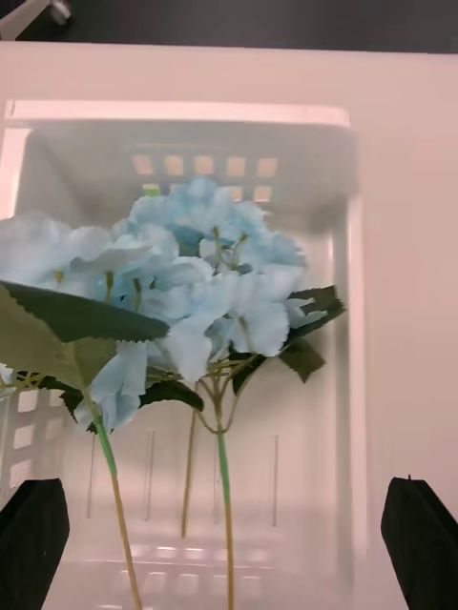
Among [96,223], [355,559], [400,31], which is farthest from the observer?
[400,31]

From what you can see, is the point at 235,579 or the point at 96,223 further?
the point at 96,223

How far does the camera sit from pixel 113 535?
308 millimetres

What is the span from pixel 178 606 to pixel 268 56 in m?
0.520

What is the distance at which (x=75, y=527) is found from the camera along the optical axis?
309mm

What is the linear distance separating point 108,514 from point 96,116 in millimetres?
310

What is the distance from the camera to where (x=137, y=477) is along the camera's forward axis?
1.039ft

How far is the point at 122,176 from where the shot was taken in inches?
12.19

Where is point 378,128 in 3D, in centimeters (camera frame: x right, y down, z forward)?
(15.7, -18.4, 38.5)

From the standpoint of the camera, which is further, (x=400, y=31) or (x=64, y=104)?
(x=400, y=31)

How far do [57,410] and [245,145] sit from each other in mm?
262

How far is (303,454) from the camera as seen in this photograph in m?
0.327

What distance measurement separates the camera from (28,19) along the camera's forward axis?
115.2 centimetres

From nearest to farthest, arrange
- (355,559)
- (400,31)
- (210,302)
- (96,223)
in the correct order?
(210,302), (355,559), (96,223), (400,31)

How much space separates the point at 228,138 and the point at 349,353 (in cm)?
19.2

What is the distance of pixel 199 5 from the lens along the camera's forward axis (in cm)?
122.0

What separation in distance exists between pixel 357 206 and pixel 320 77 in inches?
6.73

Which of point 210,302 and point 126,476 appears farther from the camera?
point 126,476

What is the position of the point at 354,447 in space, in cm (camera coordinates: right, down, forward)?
(10.1, 11.3, 29.4)

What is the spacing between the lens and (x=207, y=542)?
1.017 ft

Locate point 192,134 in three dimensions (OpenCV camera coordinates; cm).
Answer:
(-2.5, -12.1, 26.5)

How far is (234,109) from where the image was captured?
0.842 feet

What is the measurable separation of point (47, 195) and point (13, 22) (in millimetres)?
1229
